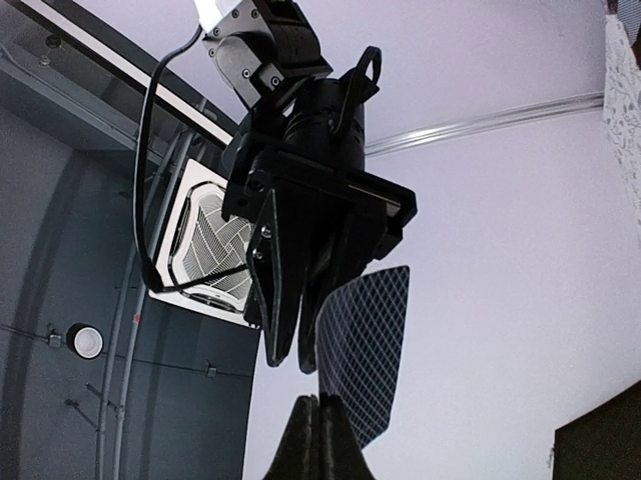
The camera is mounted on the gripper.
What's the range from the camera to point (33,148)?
1.76 m
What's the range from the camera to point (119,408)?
1.55 m
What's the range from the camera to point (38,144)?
1.79 m
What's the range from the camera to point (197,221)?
2.06 m
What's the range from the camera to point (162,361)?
2.40 m
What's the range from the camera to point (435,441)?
0.57 m
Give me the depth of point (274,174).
0.15 m
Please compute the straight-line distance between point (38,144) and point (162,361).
1.90 m
